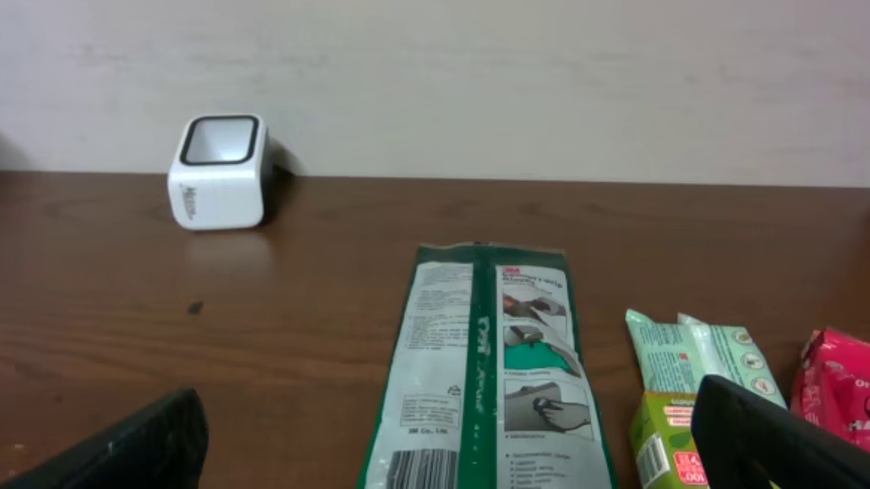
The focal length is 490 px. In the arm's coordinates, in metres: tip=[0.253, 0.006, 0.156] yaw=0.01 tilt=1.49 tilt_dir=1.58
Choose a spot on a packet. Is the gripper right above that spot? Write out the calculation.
Packet: pixel (488, 377)
Going straight down, the gripper lands: below the picture
Error right in the picture ≈ 0.029 m
Error up in the picture ≈ 0.162 m
Picture right, in the arm's axes = (cos(yaw), sin(yaw)) = (cos(0.01), sin(0.01)) = (1.000, 0.010)
Picture up, in the arm's axes = (-sin(yaw), cos(yaw)) = (-0.010, 1.000)
Move = error right × picture right + error up × picture up = 0.029 × (1.000, 0.010) + 0.162 × (-0.010, 1.000) = (0.027, 0.162) m
Target = tip + move = (0.253, 0.006) + (0.027, 0.162) = (0.280, 0.168) m
Length of the move = √(0.027² + 0.162²) = 0.164 m
Lined up (within 0.02 m)? 0.164 ≥ 0.02, so no
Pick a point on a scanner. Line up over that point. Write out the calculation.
Scanner: pixel (223, 172)
Going straight down, the gripper lands: below the picture
Error right in the picture ≈ -0.217 m
Error up in the picture ≈ 0.382 m
Picture right, in the arm's axes = (cos(yaw), sin(yaw)) = (cos(0.01), sin(0.01)) = (1.000, 0.010)
Picture up, in the arm's axes = (-sin(yaw), cos(yaw)) = (-0.010, 1.000)
Move = error right × picture right + error up × picture up = -0.217 × (1.000, 0.010) + 0.382 × (-0.010, 1.000) = (-0.221, 0.380) m
Target = tip + move = (0.253, 0.006) + (-0.221, 0.380) = (0.032, 0.386) m
Length of the move = √((-0.221)² + 0.380²) = 0.440 m
Already lined up (within 0.02 m)? 0.440 ≥ 0.02, so no
